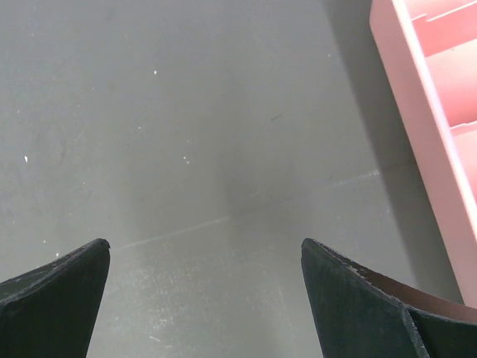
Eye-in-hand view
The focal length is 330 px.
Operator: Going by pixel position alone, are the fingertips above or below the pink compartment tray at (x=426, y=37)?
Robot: In the 2D image, the fingertips are below the pink compartment tray at (x=426, y=37).
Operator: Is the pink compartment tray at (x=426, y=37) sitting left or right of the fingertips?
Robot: My answer: right.
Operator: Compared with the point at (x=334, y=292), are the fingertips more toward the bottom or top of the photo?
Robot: The fingertips are nearer the top of the photo than the point at (x=334, y=292).
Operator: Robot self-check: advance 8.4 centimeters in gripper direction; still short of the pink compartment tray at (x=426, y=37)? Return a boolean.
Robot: true
